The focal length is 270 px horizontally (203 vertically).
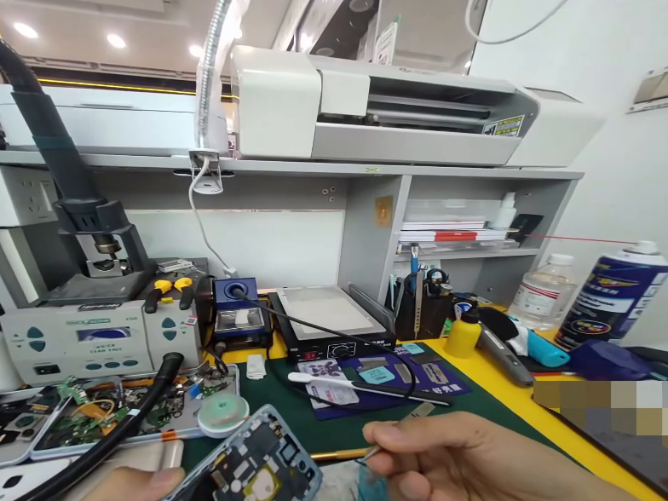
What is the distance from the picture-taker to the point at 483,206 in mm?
501

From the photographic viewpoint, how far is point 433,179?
0.619m

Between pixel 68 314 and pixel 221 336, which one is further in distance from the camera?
pixel 221 336

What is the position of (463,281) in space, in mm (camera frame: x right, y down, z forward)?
(294, 97, 689)

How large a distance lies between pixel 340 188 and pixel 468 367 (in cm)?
45.1

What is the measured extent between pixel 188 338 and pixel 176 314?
0.043m

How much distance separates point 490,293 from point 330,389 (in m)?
0.511

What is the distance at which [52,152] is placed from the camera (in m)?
0.230

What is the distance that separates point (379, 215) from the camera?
1.539 feet

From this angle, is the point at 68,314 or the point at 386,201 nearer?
the point at 68,314

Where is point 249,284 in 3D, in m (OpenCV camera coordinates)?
(-0.143, 0.075, 0.436)

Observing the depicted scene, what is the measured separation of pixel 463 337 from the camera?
1.384ft

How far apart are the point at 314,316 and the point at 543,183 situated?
53.1 cm

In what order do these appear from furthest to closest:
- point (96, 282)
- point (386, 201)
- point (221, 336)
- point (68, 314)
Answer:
point (386, 201), point (221, 336), point (96, 282), point (68, 314)

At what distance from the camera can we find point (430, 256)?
483 mm

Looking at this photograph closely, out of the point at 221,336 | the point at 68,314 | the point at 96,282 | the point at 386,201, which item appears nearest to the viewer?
the point at 68,314

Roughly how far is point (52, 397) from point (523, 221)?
0.811 m

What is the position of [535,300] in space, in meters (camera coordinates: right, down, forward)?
(0.342, 0.117, 0.529)

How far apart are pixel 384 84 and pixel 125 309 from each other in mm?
580

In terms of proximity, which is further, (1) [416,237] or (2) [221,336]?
(1) [416,237]

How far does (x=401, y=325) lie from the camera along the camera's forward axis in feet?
1.473

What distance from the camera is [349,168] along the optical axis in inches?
14.84

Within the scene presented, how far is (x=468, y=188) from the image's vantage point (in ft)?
2.009
